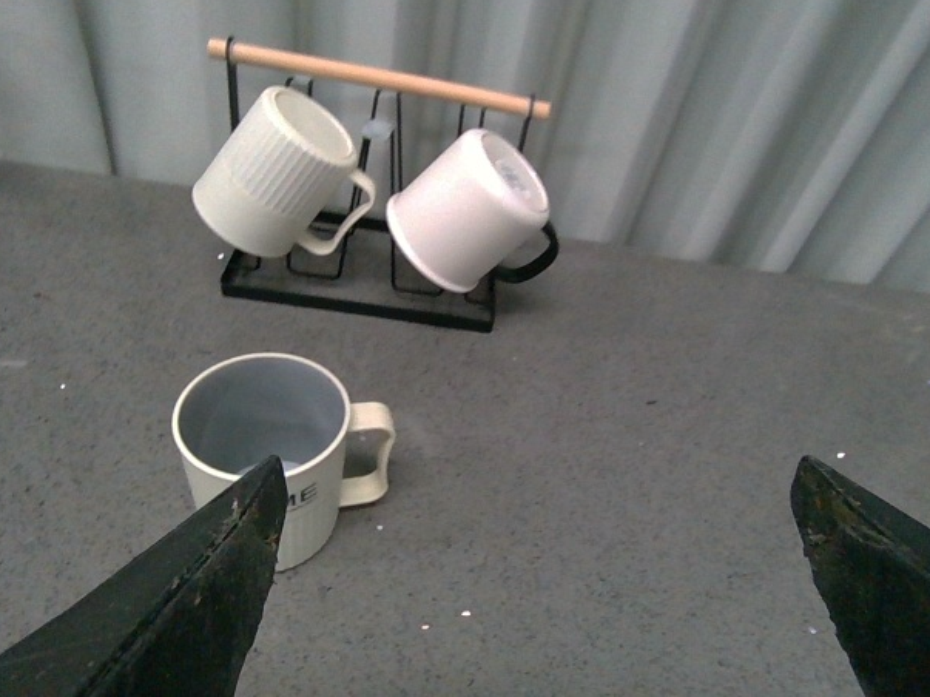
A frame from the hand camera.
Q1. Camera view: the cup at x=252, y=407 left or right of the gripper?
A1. Left

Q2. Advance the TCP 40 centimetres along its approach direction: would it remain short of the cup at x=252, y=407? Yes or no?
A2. No

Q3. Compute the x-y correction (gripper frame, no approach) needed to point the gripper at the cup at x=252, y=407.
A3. Left 13.5 centimetres, then down 13.8 centimetres

